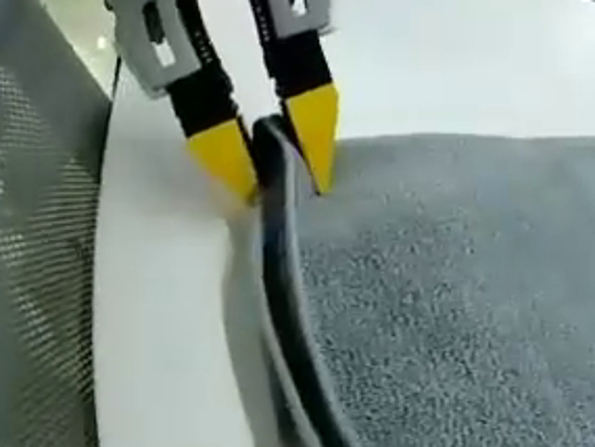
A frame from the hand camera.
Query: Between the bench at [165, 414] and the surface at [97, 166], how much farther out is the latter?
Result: 9.3cm
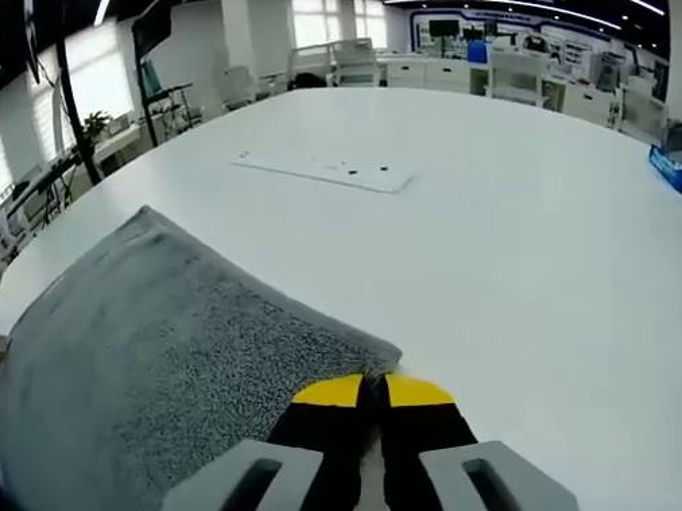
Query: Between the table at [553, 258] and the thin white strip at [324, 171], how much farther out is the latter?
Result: 14.5cm
